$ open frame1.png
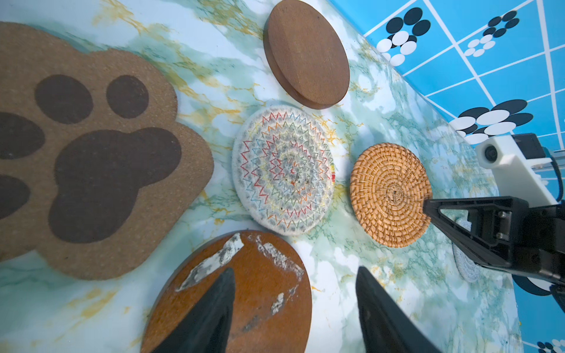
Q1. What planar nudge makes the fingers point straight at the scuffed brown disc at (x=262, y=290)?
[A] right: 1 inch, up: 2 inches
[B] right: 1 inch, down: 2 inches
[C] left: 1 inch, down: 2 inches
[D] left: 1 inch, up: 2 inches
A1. C

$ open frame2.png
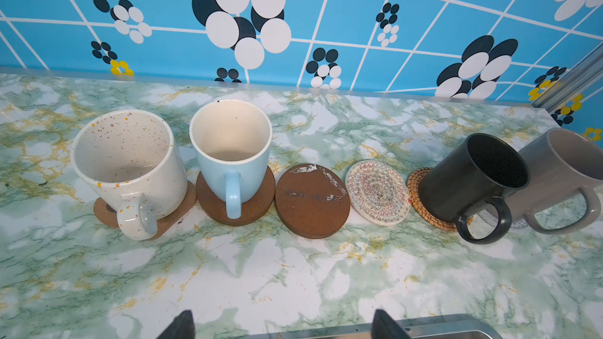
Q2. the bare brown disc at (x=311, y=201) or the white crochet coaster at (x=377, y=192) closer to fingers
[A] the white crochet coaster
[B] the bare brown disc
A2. B

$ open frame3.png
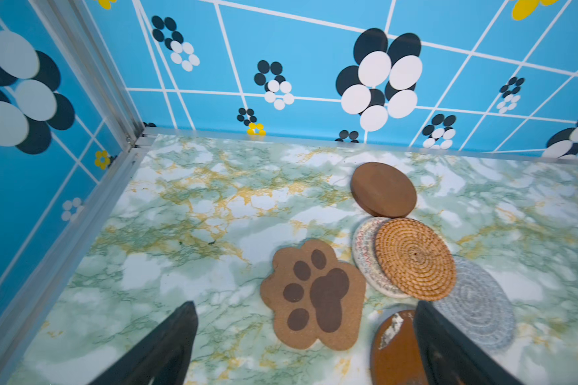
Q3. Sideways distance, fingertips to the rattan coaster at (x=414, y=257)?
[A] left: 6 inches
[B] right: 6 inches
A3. B

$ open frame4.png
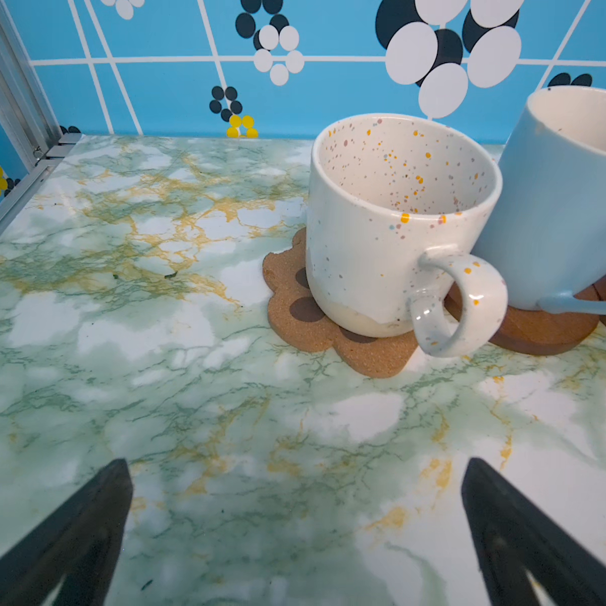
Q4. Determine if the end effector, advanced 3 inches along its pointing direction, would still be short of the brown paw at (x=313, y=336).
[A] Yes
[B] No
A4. A

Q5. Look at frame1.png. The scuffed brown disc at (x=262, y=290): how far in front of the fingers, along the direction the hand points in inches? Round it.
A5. 1 inch

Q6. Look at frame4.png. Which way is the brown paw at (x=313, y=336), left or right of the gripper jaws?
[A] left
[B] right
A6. B

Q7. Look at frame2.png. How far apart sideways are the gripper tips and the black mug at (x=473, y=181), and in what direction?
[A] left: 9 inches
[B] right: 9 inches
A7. B

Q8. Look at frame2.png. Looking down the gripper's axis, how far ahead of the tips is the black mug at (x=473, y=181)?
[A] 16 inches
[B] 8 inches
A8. B

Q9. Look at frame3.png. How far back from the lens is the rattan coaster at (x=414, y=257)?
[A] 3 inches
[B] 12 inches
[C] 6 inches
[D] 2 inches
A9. B

